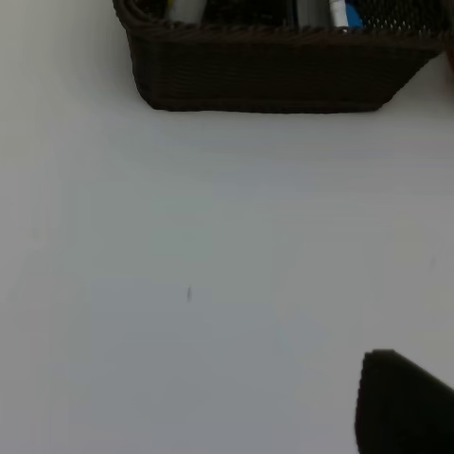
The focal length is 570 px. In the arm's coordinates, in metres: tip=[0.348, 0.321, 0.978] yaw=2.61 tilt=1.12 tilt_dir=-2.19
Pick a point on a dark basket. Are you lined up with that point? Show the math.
Dark basket: at (274, 66)
Spot straight below the gripper: below the picture
Gap right in the picture ~ 0.122 m
Gap up in the picture ~ 0.351 m
Picture right, in the arm's axes = (cos(yaw), sin(yaw)) = (cos(2.61), sin(2.61)) = (-0.862, 0.507)
Picture up, in the arm's axes = (-sin(yaw), cos(yaw)) = (-0.507, -0.862)
Move = gap right * picture right + gap up * picture up = 0.122 * (-0.862, 0.507) + 0.351 * (-0.507, -0.862) = (-0.283, -0.241) m
New position = tip + move = (0.348, 0.321) + (-0.283, -0.241) = (0.065, 0.080) m
Distance to move = sqrt((-0.283)**2 + (-0.241)**2) = 0.372 m
Lined up (within 0.02 m)? 0.372 >= 0.02, so no
